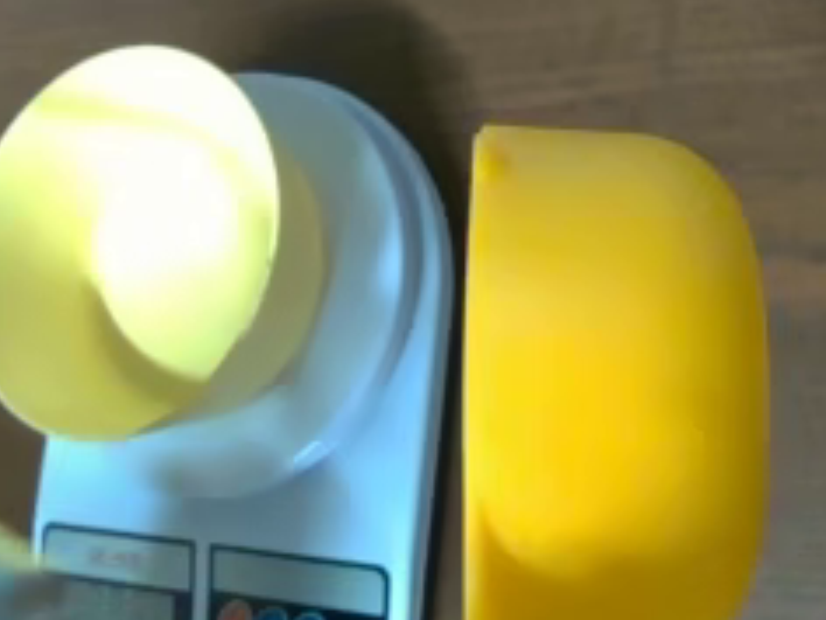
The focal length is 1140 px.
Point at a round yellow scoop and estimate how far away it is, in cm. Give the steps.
Position in the image: (138, 274)
Endpoints: (73, 71), (190, 413)
Apparent size = √((190 - 73)² + (413 - 71)²) = 361 px
Physical size ≈ 11.0 cm
Distance from the camera = focal length × physical size / apparent size = 1140 × 11.0 / 361 = 34.7 cm
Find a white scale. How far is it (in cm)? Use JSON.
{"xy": [232, 527], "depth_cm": 37.2}
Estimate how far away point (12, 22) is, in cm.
48.4
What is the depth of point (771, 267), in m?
0.335
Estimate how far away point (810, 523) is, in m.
0.320
